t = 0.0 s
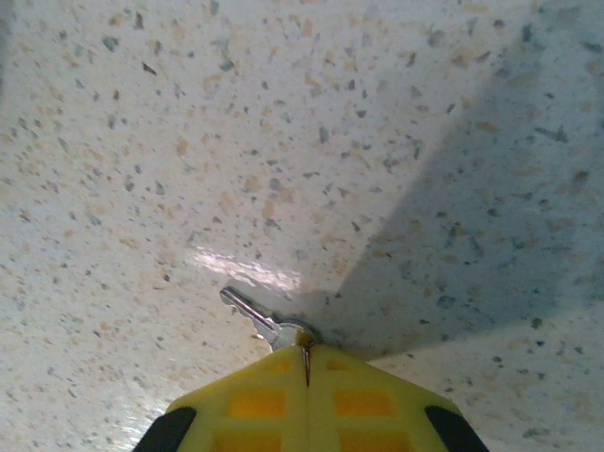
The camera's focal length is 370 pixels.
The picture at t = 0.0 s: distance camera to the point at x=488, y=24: 63mm
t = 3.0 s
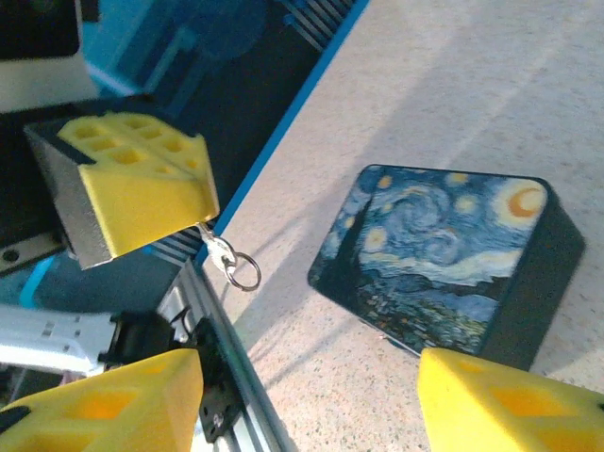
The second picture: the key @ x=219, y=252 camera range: 138mm
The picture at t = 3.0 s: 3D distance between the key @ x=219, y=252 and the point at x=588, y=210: 267mm
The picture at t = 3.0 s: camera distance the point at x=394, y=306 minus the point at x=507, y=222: 35mm
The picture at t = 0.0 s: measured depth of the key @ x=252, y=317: 99mm
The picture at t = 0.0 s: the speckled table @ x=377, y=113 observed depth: 73mm
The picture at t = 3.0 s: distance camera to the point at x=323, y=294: 317mm
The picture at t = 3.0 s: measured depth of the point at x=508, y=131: 341mm
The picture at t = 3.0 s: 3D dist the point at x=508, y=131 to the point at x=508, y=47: 114mm
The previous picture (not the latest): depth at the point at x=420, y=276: 80mm
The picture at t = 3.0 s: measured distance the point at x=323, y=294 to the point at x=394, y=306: 76mm
